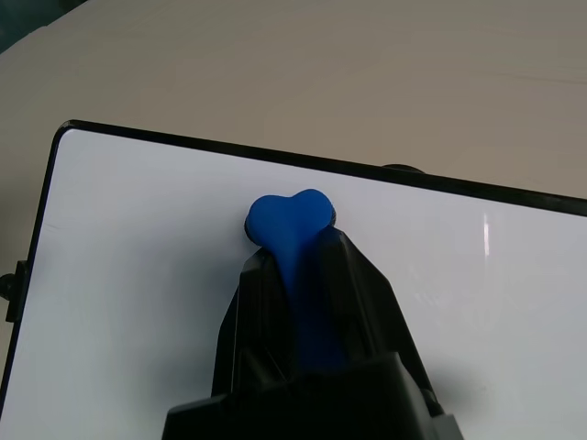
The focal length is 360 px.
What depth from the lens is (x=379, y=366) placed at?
65mm

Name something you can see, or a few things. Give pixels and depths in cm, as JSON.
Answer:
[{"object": "eraser", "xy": [289, 221], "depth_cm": 12.6}]

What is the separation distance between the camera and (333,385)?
2.56 inches

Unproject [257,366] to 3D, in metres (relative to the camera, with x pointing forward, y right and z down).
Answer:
(0.084, -0.007, 0.034)

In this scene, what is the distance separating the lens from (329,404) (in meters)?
0.063

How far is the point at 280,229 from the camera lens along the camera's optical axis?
0.125m

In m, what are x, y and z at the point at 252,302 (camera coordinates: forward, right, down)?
(0.100, -0.010, 0.023)

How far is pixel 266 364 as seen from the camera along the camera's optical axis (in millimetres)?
85

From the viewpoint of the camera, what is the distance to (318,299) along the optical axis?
11.5 centimetres

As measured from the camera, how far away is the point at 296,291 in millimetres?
117

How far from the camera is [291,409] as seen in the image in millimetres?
65

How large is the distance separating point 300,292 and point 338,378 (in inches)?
2.02
